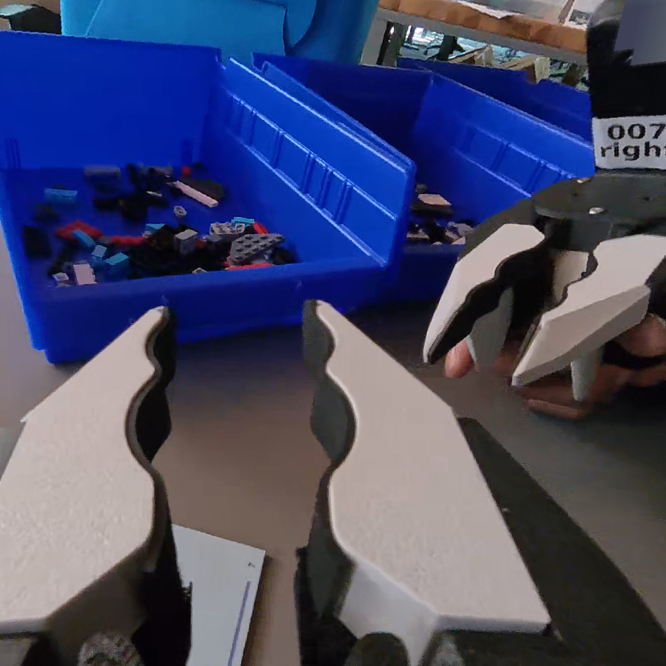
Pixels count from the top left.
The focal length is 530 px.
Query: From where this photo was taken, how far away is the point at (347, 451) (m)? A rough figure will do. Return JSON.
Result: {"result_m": 0.09}
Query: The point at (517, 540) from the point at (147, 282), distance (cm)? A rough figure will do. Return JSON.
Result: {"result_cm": 21}
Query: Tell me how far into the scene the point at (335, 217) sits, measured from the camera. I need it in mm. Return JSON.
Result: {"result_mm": 357}
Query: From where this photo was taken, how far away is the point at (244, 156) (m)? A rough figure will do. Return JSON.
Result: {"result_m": 0.44}
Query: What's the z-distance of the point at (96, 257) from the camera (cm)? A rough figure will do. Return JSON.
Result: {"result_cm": 34}
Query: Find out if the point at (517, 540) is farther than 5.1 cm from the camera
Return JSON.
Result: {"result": true}
